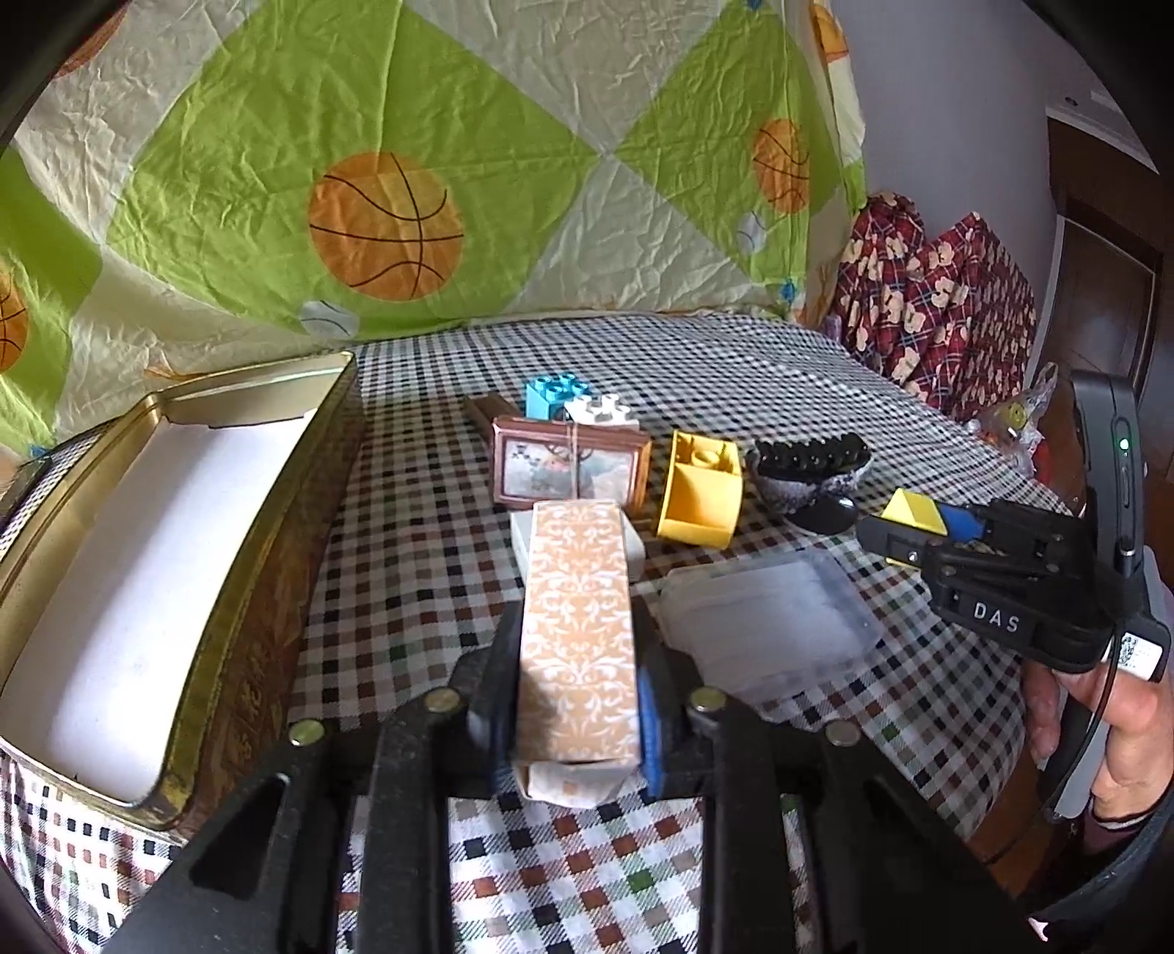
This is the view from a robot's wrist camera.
Distance of the gold tin from the lens (centimetres)? Tell me briefly.
Answer: 9.1 cm or so.
Please work out how wide the orange-and-white patterned rectangular carton is. Answer in centimetres. Tell me briefly.
Answer: It's about 2.5 cm across.
If I'm looking through this camera, how far away is the orange-and-white patterned rectangular carton (centimetres)? Tell me briefly.
Answer: Roughly 8.8 cm.
